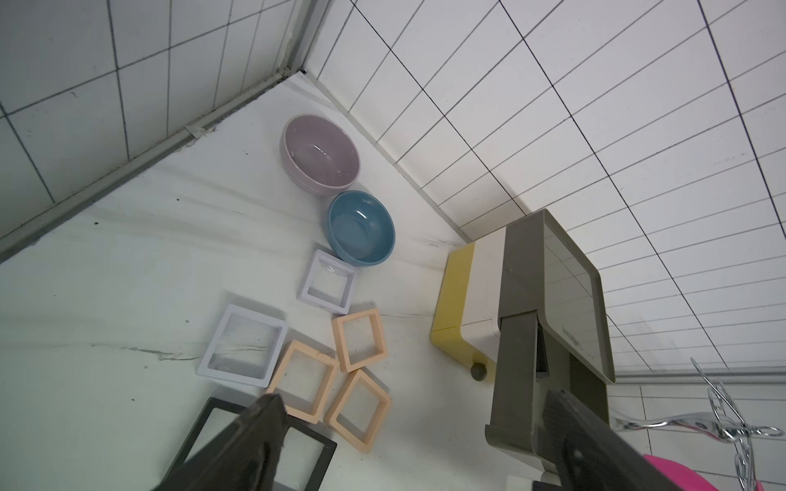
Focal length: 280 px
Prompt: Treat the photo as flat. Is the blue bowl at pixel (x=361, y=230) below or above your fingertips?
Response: Above.

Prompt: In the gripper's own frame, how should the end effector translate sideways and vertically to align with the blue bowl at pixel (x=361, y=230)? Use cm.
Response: 7.3 cm to the left, 10.2 cm down.

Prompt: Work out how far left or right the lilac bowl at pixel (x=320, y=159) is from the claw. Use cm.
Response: 13.6 cm to the left.

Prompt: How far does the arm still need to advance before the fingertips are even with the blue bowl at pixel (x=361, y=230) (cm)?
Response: Approx. 36.8 cm.

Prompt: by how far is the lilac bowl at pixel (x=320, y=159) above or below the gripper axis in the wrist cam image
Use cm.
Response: 0.5 cm up.

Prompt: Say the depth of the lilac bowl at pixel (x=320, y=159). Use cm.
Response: Approx. 44.6 cm.

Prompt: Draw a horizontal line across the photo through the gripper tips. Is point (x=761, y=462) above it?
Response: No.

